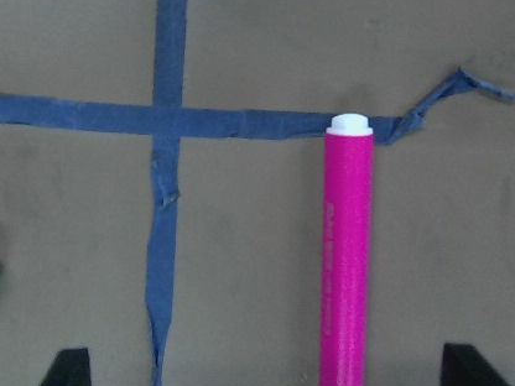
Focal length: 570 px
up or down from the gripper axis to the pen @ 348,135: up
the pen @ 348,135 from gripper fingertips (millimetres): 77
